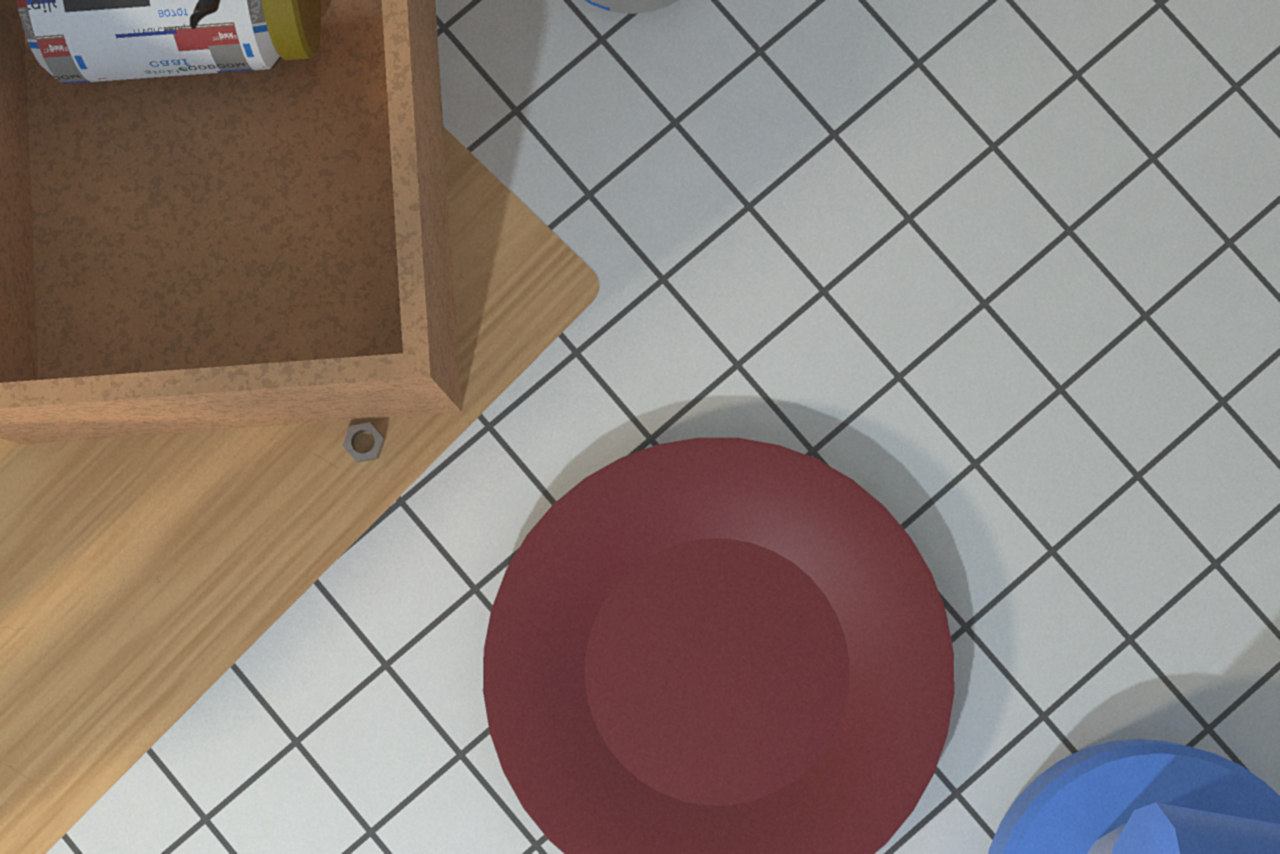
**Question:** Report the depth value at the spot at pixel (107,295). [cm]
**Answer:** 80.9 centimeters

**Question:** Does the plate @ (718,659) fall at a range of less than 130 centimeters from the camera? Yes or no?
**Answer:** yes

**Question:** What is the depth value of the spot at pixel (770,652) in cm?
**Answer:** 79.2 centimeters

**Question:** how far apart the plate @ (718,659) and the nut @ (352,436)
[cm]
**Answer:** 19.2 centimeters

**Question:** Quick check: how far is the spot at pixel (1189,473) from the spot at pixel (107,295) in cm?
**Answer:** 49.8 centimeters

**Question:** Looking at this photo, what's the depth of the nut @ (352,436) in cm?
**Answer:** 79.7 centimeters

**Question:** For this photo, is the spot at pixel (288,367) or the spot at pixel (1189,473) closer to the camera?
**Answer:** the spot at pixel (288,367)

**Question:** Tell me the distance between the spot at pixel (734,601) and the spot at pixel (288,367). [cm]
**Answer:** 23.1 centimeters

